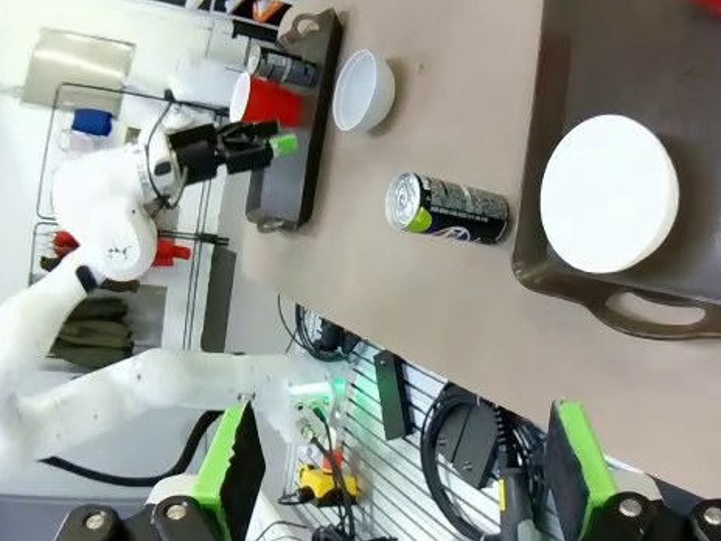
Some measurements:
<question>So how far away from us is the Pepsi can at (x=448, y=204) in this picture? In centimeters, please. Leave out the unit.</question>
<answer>48.6</answer>
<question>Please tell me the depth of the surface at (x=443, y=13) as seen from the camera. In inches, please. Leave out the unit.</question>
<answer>25.5</answer>
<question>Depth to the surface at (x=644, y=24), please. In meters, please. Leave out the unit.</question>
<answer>0.396</answer>
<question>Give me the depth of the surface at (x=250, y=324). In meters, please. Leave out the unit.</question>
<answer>3.941</answer>
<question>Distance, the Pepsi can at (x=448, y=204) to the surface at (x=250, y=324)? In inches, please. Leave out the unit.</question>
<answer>141.2</answer>
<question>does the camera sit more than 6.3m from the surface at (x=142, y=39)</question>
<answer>No</answer>
